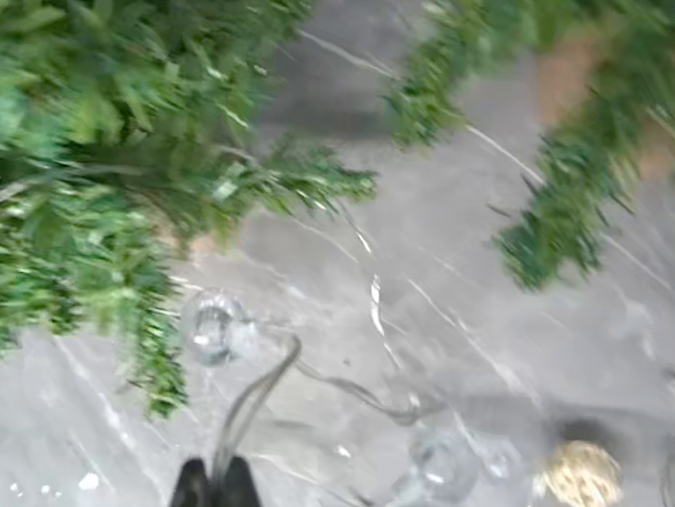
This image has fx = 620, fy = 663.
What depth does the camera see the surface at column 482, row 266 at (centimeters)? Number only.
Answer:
40.7
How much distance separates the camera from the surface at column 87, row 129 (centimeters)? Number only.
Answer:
20.9
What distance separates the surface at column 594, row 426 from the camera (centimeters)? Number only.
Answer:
38.6
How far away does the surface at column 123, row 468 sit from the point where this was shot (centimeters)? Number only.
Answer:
42.7
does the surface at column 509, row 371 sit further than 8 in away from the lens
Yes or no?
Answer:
yes
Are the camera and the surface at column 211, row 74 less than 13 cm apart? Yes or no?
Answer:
no
